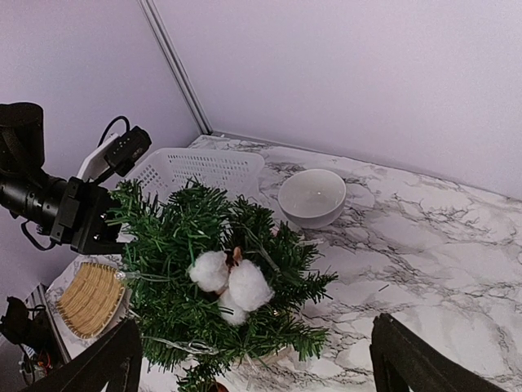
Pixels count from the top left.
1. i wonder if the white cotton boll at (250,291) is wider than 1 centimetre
Yes.
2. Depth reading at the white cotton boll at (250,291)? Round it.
17 centimetres.
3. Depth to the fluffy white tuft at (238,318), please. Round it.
18 centimetres.
